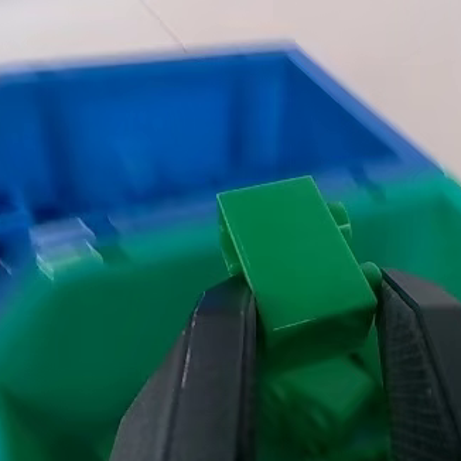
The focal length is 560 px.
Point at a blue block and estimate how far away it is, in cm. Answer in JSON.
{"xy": [64, 157], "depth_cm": 25.5}
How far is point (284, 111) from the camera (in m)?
0.288
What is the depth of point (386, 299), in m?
0.087
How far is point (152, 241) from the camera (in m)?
0.157
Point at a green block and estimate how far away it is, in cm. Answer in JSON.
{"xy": [282, 235], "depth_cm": 9.6}
